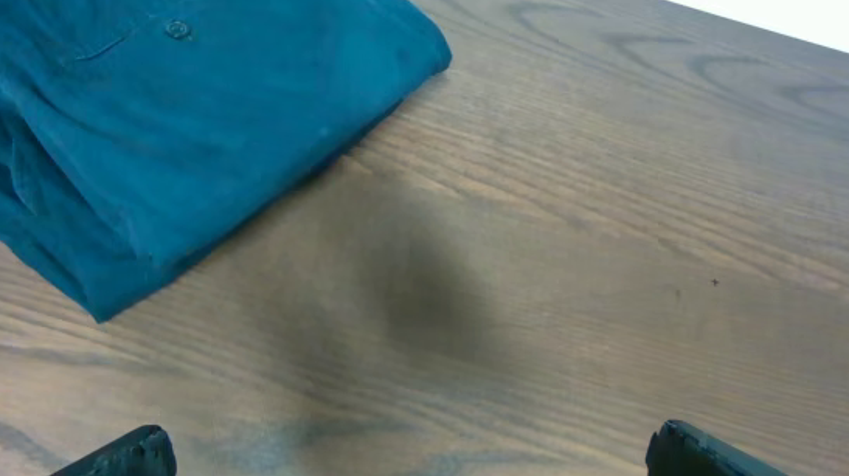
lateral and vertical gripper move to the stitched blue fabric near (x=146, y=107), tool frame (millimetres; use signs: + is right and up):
-157, 29
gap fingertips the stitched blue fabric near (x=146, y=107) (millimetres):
286
